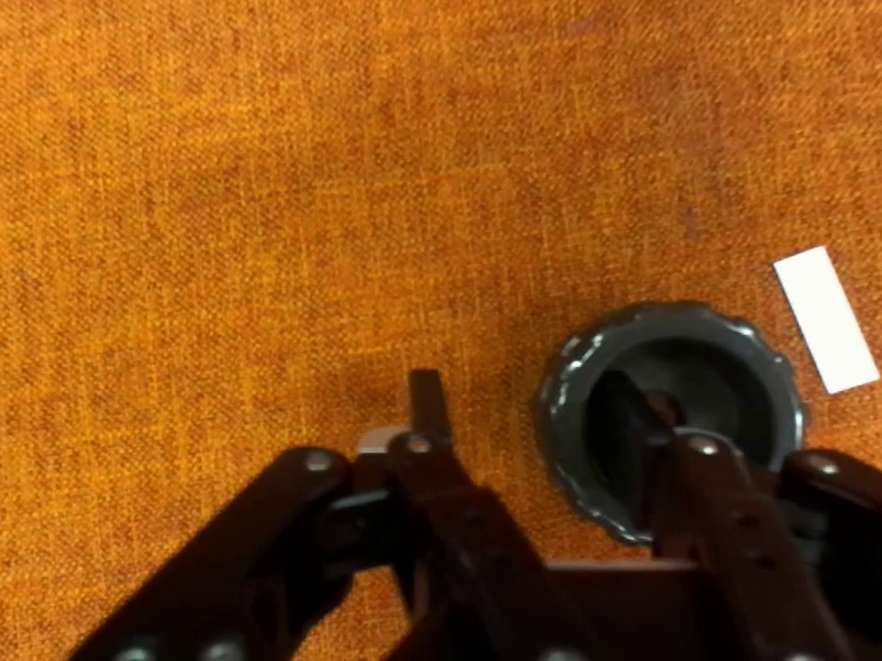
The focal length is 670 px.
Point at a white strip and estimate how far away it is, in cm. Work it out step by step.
Pixel: (827, 321)
Edges: (798, 253), (856, 387)
Size in pixels = sqrt((856 - 798)^2 + (387 - 253)^2) = 146 px
Physical size ≈ 3.7 cm
Depth = focal length * physical size / size in pixels = 670 * 3.7 / 146 = 17.0 cm
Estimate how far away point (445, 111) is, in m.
0.18
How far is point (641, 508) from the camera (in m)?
0.14
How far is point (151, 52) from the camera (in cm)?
18.9
